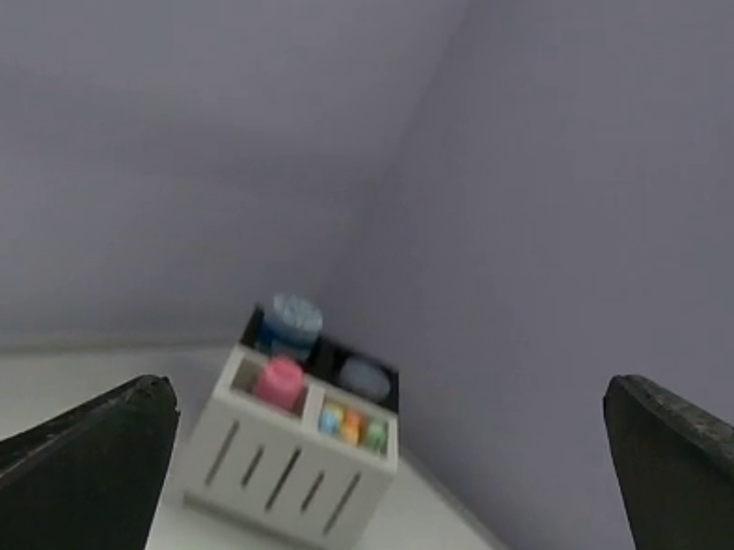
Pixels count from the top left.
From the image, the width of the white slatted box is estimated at 18 cm.
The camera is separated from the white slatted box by 68 cm.
